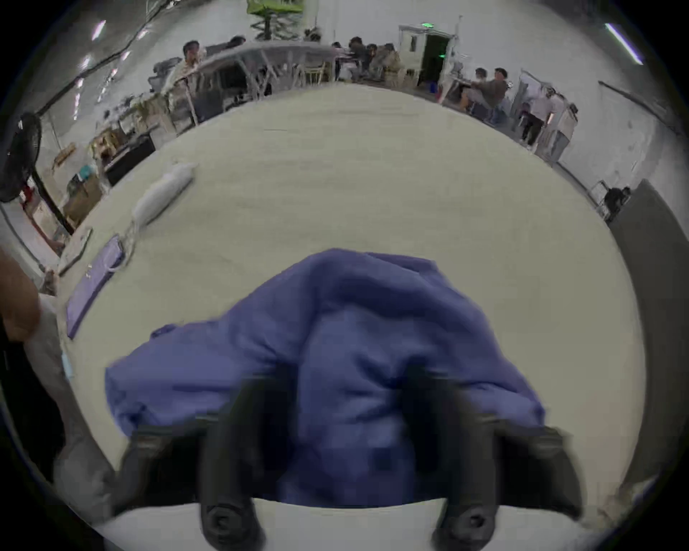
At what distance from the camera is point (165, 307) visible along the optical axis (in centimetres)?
13.7

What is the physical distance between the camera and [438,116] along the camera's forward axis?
0.473 meters

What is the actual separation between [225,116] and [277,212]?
0.512 meters

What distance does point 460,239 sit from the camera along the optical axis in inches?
7.68

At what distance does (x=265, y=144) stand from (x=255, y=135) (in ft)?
0.213

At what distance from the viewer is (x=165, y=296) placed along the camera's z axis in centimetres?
14.2

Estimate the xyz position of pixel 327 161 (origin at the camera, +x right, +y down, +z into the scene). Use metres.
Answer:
(-0.024, -0.155, 0.249)

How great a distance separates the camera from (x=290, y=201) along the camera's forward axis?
204mm

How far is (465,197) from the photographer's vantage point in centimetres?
23.7

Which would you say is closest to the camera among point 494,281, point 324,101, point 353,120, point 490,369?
point 490,369

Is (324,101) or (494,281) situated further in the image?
(324,101)

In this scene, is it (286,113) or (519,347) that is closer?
(519,347)

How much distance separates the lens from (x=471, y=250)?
0.619ft

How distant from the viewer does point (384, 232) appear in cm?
19.0

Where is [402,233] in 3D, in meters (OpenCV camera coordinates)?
(0.056, -0.042, 0.191)

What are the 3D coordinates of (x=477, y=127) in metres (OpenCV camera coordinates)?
(0.499, -0.561, 0.523)

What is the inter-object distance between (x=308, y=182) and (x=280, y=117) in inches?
11.72

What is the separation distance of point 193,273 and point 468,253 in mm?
271

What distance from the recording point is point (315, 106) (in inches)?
15.94

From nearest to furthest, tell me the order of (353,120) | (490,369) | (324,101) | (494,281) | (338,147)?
(490,369) < (494,281) < (338,147) < (353,120) < (324,101)

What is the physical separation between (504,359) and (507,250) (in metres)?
0.134

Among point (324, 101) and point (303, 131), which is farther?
point (324, 101)

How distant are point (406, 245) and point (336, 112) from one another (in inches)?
16.37
